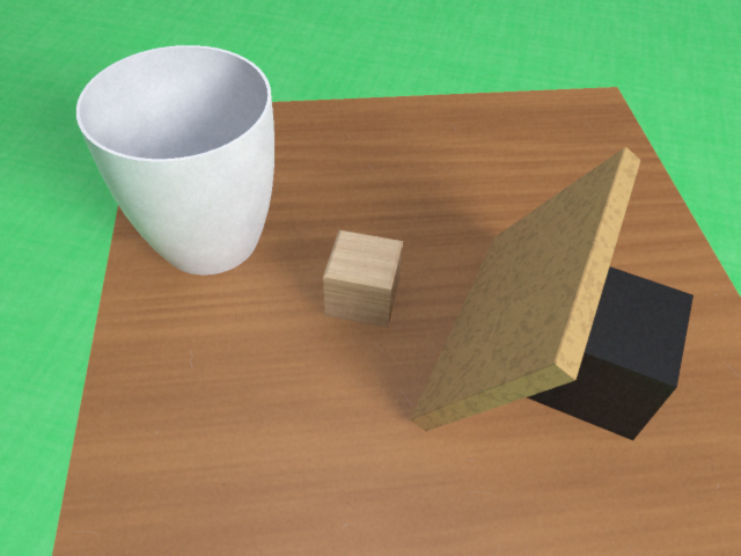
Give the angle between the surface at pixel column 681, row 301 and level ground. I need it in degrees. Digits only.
0

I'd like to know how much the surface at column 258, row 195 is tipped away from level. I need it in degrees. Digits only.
82

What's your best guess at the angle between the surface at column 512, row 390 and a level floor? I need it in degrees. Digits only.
90

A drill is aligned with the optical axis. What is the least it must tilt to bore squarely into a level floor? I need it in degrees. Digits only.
39

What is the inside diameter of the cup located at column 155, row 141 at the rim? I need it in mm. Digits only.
77

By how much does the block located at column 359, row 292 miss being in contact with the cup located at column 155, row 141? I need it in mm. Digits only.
37

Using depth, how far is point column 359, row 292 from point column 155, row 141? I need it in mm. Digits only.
131

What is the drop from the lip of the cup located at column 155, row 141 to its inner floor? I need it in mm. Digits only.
84

